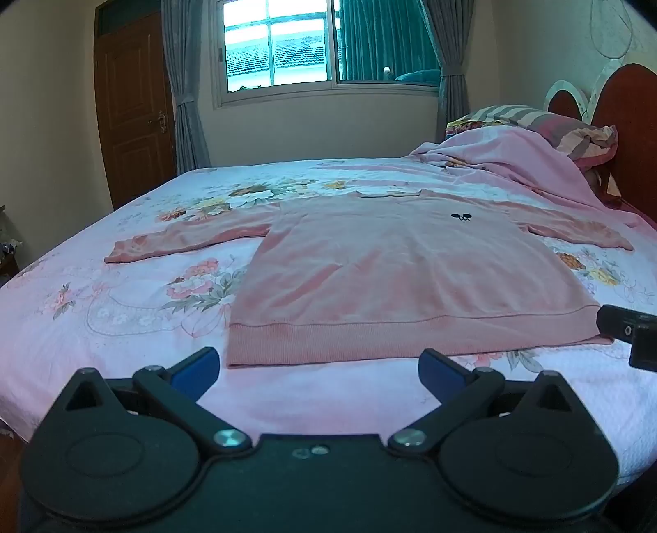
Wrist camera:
Compare the bed seen at x=123, y=312 with the small dark emblem seen at x=461, y=216: which one is closer to the camera? Answer: the bed
Checking: how far is pixel x=559, y=301 from my camera right now? In cm, please. Round it. Spell it out. Answer: thirty-one centimetres
From this vantage point, how far off is the brown wooden door seen at x=132, y=103? In cm, please. Round it. Spell it out. Answer: one hundred eighty centimetres
Checking: how far is pixel x=289, y=296 from my camera right now? In cm, please. Round it. Spell it out. Answer: thirty-seven centimetres
